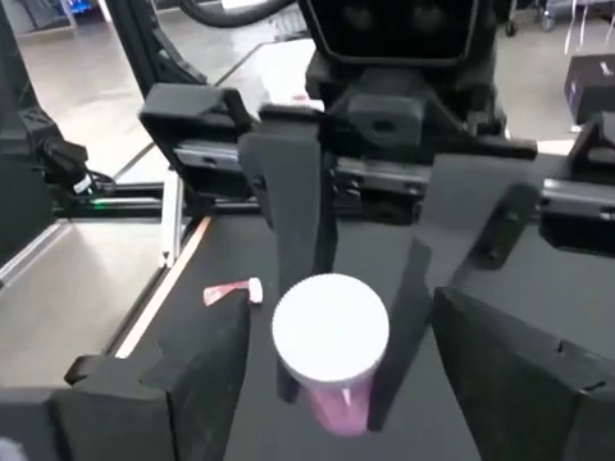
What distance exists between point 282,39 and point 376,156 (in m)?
2.563

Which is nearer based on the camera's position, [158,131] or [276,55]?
[158,131]

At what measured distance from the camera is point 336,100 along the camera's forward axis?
5.81 inches

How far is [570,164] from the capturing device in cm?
13.1

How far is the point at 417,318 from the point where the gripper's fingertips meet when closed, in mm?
23

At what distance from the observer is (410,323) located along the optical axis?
11.5 cm

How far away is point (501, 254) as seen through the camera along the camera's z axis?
0.474 ft

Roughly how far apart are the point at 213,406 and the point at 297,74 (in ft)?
7.383

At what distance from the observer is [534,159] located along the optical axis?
0.426ft

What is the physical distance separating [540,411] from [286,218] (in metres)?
0.088

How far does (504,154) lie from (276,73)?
7.419 ft

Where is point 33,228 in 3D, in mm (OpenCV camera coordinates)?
(-1483, -11, 2199)

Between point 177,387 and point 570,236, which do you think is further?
point 570,236

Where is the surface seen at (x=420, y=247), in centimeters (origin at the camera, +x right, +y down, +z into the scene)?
(3.3, 0.5, 12.2)

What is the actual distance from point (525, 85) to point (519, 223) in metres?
3.180

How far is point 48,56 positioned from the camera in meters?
4.557

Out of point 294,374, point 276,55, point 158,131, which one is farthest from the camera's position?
point 276,55

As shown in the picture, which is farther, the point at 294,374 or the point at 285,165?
the point at 285,165

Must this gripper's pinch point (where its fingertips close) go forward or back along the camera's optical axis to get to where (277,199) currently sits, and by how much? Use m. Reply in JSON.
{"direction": "forward", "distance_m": 0.027}

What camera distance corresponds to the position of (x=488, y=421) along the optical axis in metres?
0.080

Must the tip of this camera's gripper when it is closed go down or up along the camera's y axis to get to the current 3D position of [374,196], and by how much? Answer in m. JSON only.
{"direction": "up", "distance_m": 0.032}

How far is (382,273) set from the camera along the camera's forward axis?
466mm

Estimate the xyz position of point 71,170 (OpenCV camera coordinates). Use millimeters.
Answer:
(-374, -94, 645)

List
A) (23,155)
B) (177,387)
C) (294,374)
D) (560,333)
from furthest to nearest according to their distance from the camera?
(23,155), (560,333), (294,374), (177,387)

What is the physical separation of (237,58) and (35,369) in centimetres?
344.0

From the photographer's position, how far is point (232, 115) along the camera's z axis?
0.149 metres

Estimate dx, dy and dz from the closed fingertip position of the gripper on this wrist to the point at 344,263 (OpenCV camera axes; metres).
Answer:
(0.034, 0.019, 0.380)
